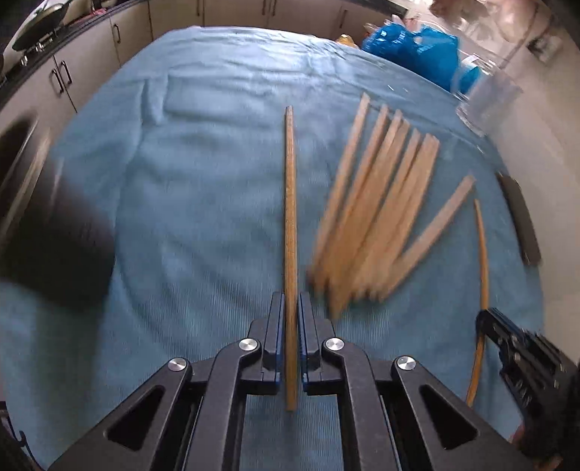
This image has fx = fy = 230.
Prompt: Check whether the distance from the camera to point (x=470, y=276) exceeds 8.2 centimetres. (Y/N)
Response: Y

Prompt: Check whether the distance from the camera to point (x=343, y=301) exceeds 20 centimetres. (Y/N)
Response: N

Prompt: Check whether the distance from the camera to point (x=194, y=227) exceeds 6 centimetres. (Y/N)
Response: Y

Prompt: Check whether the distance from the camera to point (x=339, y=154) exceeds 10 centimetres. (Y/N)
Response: Y

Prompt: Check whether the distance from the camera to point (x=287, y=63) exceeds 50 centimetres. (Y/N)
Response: N

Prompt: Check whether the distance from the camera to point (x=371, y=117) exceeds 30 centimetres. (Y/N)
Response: N

